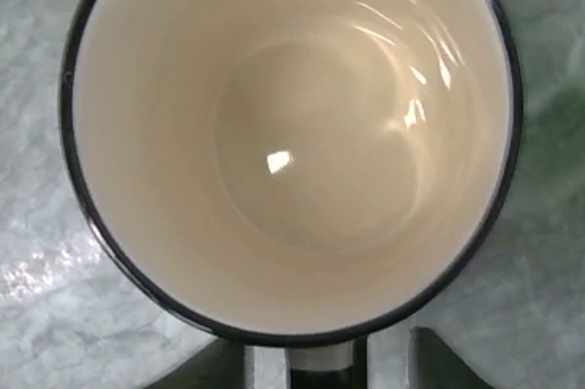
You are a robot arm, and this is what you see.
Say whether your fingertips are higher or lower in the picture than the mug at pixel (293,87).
lower
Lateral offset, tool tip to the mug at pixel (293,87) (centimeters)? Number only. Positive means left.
+1.4
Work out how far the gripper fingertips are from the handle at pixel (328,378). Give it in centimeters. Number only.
1.7
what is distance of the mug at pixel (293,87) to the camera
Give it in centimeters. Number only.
19.8
